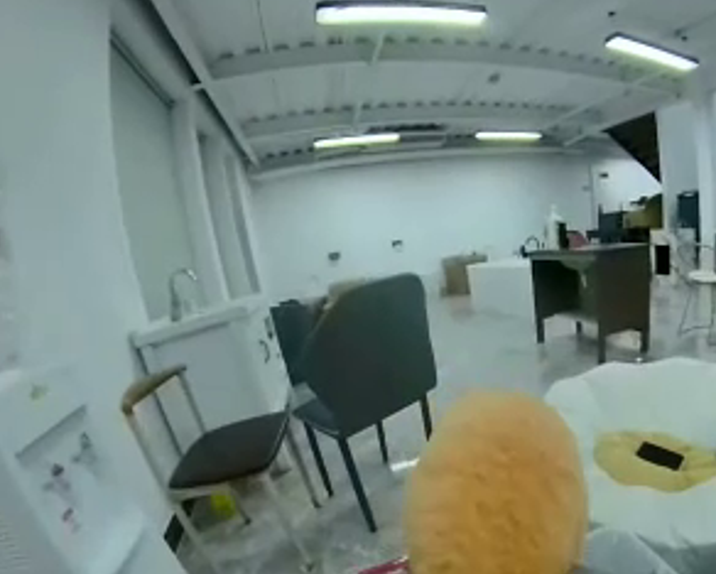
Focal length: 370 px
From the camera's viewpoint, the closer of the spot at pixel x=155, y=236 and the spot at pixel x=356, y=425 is the spot at pixel x=356, y=425.
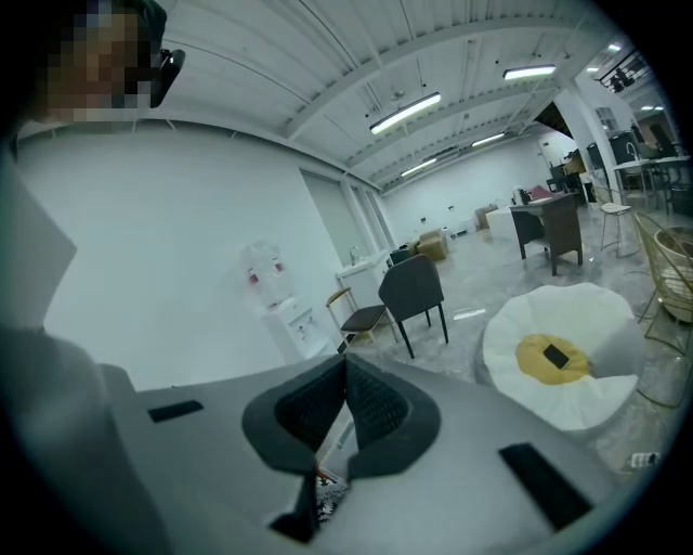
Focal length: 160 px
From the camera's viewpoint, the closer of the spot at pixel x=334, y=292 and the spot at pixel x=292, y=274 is the spot at pixel x=292, y=274.
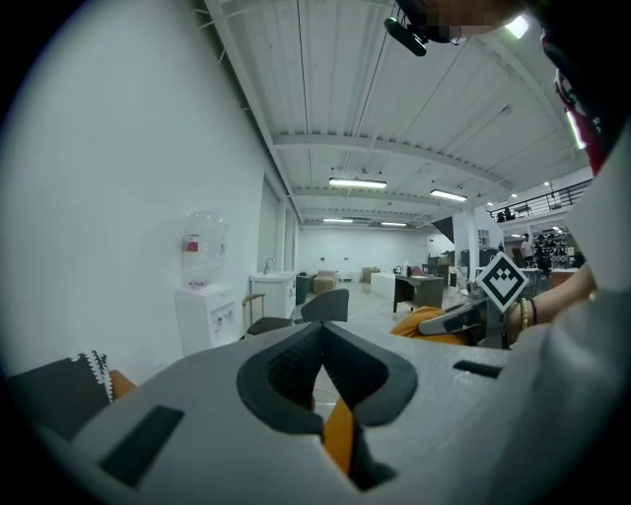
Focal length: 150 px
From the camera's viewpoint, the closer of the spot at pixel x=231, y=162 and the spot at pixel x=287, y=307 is the spot at pixel x=231, y=162.
